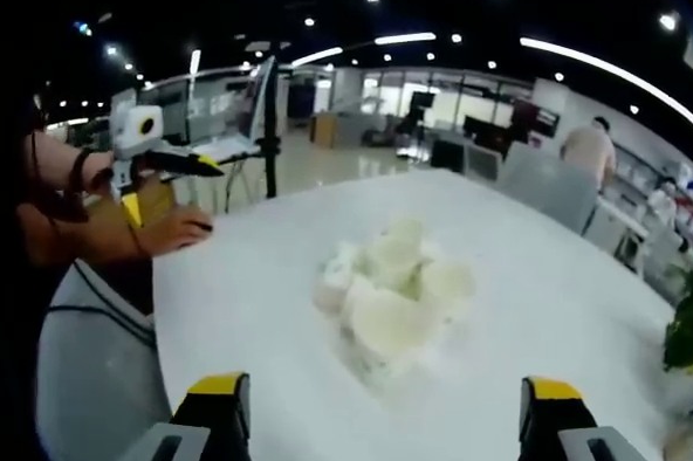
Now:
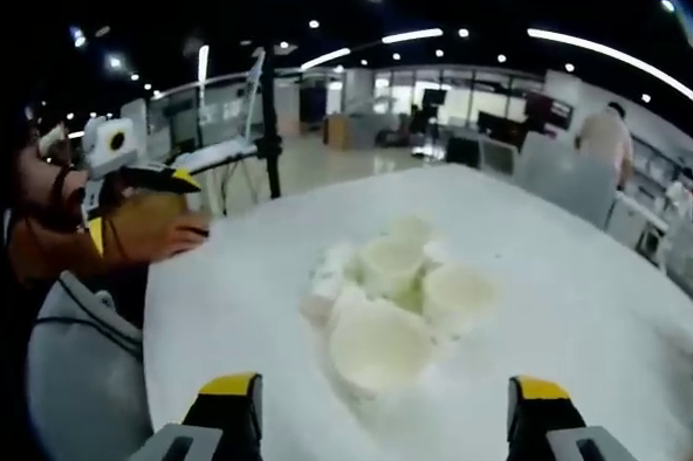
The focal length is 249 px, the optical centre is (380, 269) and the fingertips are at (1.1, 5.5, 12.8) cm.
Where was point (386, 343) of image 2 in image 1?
[394, 323]
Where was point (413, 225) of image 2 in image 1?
[411, 226]
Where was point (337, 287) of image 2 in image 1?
[348, 278]
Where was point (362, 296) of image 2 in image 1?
[370, 287]
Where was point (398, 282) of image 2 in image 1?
[400, 275]
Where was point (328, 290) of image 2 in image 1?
[340, 282]
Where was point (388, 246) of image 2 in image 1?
[390, 244]
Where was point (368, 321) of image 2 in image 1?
[378, 307]
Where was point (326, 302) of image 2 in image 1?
[339, 292]
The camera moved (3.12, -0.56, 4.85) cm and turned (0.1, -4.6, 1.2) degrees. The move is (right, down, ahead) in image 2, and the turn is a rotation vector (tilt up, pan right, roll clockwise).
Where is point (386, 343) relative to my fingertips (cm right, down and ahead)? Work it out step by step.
In image 1: (394, 323)
Lens distortion: small
With the camera's turn undone = (394, 323) rotated by (-0.1, 4.6, -1.2) degrees = (415, 323)
Disparity in x = 415 - 386 = 29 px
Pixels from centre = 415 - 380 = 35 px
Depth = (focal length × move right - pixels from centre × move ahead) / disparity = (249 × 3.12 - 35 × 4.85) / 29 = (776.88 - 169.75) / 29 = 607.13 / 29 = 20.9 cm
Right of the camera ≈ 0.4 cm
Down from the camera ≈ 6.4 cm
From the fingertips = (right, down, depth) - fingertips = (0.4, 6.4, 20.9) - (1.1, 5.5, 12.8) = (-0.7, 0.9, 8.1) cm
Between the fingers? no
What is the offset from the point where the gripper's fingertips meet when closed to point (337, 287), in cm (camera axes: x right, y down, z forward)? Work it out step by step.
In image 1: (348, 278)
Lens distortion: small
With the camera's turn undone = (348, 278) rotated by (-0.1, 4.6, -1.2) degrees = (368, 279)
Disparity in x = 368 - 337 = 31 px
Pixels from centre = 368 - 380 = -12 px
Depth = (focal length × move right - pixels from centre × move ahead) / disparity = (249 × 3.12 - (-12) × 4.85) / 31 = (776.88 - (-58.2)) / 31 = 835.08 / 31 = 26.9 cm
Right of the camera = (x - centre x) × depth / focal length = (337 - 380) × 26.9 / 249 = -4.6 cm
Down from the camera = (y - centre y) × depth / focal length = (287 - 269) × 26.9 / 249 = 1.9 cm
From the fingertips = (right, down, depth) - fingertips = (-4.6, 1.9, 26.9) - (1.1, 5.5, 12.8) = (-5.7, -3.6, 14.1) cm
Between the fingers? no
